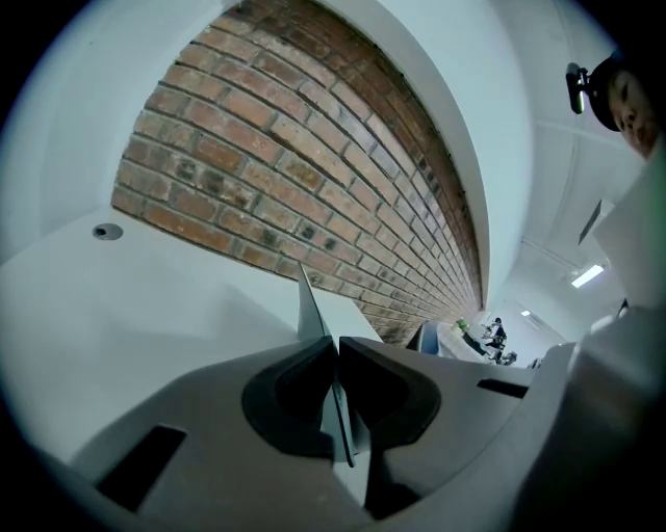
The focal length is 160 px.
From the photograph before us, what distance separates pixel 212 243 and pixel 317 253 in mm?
278

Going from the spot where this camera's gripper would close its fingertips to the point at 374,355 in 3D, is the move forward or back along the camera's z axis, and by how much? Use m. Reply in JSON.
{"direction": "back", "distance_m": 0.035}

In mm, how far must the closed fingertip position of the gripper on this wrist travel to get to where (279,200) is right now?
338

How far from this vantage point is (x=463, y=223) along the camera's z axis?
76.2 centimetres

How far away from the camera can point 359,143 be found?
35.4 centimetres

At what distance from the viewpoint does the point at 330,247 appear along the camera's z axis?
466mm

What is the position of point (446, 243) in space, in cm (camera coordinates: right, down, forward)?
(62.2, -10.0, 76.1)

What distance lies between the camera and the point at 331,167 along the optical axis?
0.36 m

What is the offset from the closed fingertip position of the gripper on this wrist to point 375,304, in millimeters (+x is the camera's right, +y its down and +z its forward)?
(183, 150, 601)

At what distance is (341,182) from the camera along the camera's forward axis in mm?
387

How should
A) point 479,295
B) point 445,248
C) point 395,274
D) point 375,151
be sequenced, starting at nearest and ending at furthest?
point 375,151 → point 395,274 → point 445,248 → point 479,295

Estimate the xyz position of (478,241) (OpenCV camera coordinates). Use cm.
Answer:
(102.7, -14.4, 89.1)

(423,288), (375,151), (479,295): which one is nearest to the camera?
(375,151)

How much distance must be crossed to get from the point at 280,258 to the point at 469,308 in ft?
10.33

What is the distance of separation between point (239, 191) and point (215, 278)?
0.19 metres

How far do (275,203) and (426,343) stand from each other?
1.02 m

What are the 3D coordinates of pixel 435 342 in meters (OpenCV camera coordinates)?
(0.692, 0.555, 0.902)

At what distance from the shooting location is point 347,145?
1.133 ft

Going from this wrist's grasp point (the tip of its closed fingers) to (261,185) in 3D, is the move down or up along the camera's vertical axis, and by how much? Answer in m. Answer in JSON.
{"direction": "up", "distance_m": 0.224}

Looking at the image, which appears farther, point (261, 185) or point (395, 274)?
point (395, 274)

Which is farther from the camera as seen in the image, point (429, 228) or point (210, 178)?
point (429, 228)

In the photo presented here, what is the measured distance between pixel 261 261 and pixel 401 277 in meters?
0.59

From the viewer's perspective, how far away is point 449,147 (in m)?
0.41

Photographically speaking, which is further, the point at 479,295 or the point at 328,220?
the point at 479,295

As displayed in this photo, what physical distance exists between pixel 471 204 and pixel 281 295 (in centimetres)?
90.8

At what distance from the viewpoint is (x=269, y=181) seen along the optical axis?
31.6cm

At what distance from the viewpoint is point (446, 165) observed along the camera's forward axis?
1.662 ft
